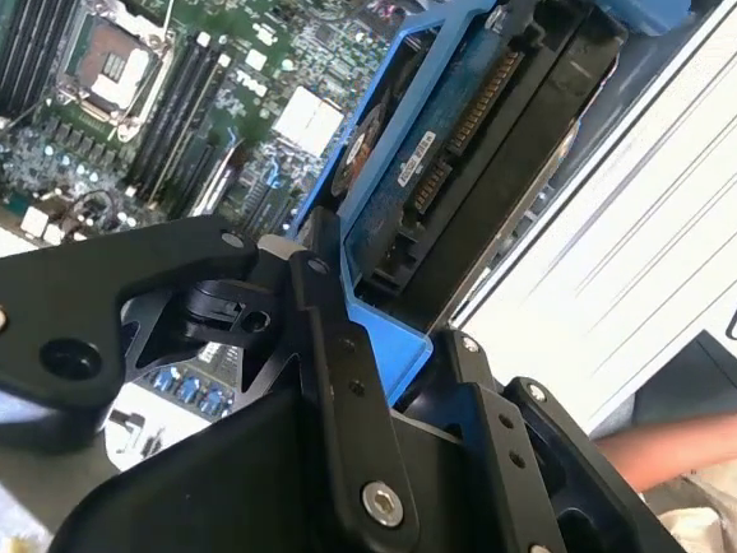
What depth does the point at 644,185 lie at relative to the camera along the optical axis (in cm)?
46.0

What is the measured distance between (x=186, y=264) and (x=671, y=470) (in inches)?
33.72

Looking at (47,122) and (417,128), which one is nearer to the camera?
(417,128)

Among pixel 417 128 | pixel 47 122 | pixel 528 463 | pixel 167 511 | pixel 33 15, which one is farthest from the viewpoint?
pixel 47 122

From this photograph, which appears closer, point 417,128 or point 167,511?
point 167,511

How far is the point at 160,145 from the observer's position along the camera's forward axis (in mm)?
421

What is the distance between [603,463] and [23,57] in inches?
19.17

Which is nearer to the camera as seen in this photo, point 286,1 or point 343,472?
point 343,472

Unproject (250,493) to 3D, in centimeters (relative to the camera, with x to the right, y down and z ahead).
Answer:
(-1.5, 2.9, 6.5)

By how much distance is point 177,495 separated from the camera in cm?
6.0

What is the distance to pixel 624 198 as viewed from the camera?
0.47 metres

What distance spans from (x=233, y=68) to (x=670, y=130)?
373 millimetres

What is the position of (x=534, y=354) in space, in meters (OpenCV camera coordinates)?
(0.175, 0.083, 0.535)

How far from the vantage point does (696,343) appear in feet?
2.28

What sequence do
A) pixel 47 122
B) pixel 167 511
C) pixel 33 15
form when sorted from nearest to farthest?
pixel 167 511, pixel 33 15, pixel 47 122

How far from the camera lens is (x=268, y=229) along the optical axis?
0.46 metres

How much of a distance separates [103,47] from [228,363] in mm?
273

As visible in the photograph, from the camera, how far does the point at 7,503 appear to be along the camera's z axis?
0.06 m

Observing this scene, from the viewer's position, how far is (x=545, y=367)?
1.774 feet

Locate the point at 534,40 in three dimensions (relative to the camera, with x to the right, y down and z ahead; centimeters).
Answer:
(3.7, -5.2, 11.2)

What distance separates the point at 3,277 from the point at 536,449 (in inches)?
4.03

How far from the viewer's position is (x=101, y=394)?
0.207 ft

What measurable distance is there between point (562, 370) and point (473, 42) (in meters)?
0.48
